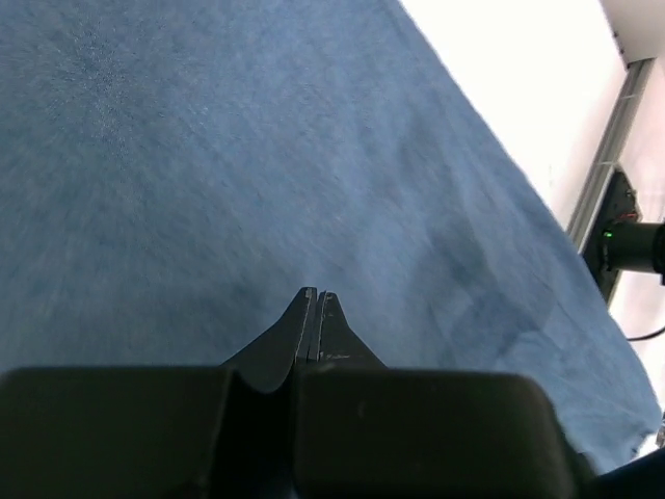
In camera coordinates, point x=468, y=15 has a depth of 34.8 centimetres.
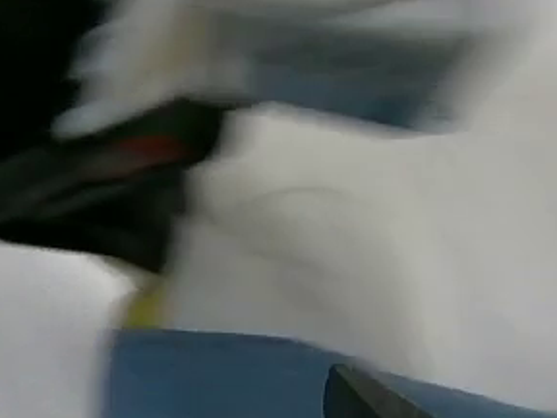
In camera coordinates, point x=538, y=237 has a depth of 47.4 centimetres.
